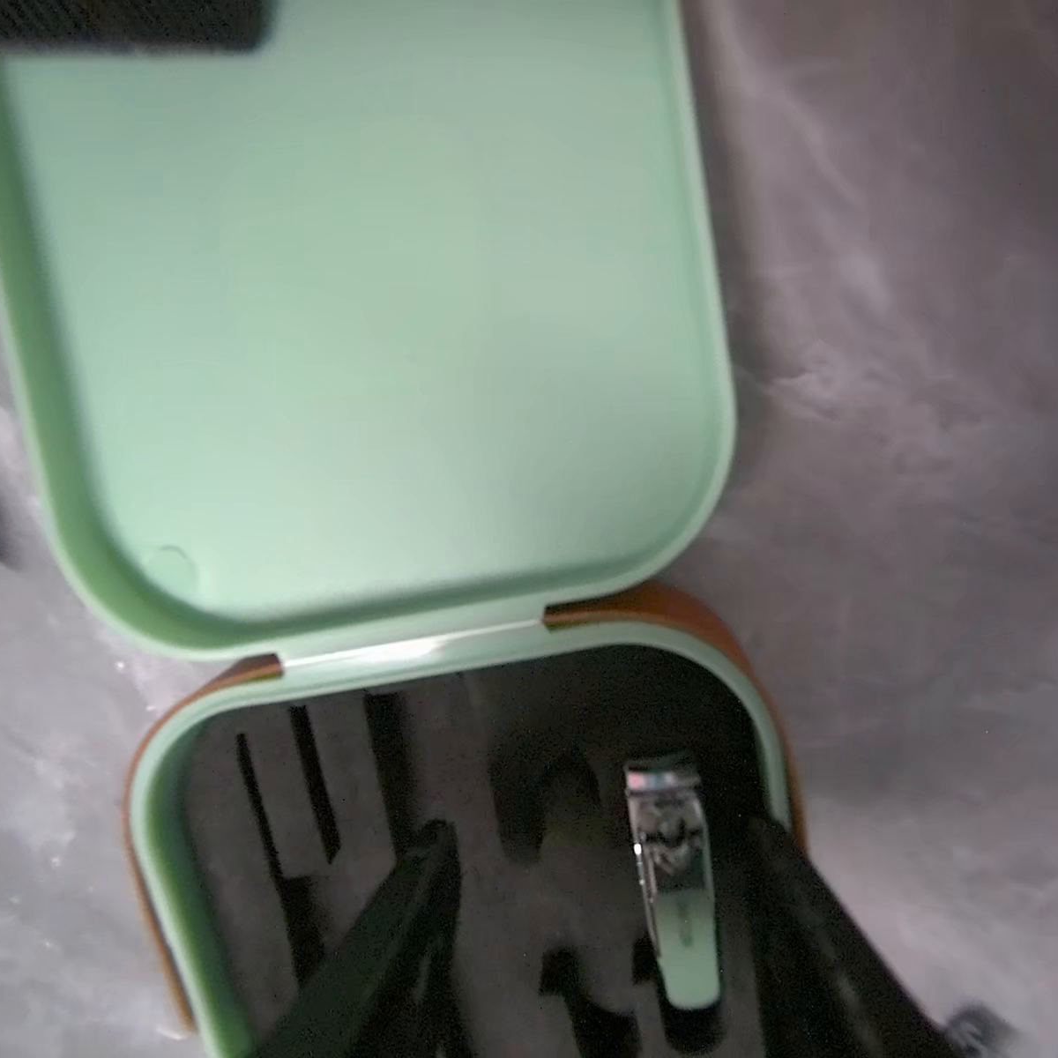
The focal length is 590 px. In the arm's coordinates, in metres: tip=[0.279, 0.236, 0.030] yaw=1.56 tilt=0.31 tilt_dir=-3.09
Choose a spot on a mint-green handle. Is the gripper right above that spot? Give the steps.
Mint-green handle: pixel (674, 899)
Going straight down, the gripper lands at: (574, 826)
Gap right in the picture ≈ 0.017 m
Gap up in the picture ≈ -0.013 m
Picture right, in the arm's axes = (cos(yaw), sin(yaw)) = (cos(1.56), sin(1.56)) = (0.011, 1.000)
Picture up, in the arm's axes = (-sin(yaw), cos(yaw)) = (-1.000, 0.011)
Move = gap right * picture right + gap up * picture up = 0.017 * (0.011, 1.000) + (-0.013) * (-1.000, 0.011) = (0.013, 0.017) m
Target = tip + move = (0.279, 0.236) + (0.013, 0.017) = (0.292, 0.253) m
Length of the move = sqrt(0.013^2 + 0.017^2) = 0.021 m
Lined up (within 0.02 m)? 0.021 >= 0.02, so no
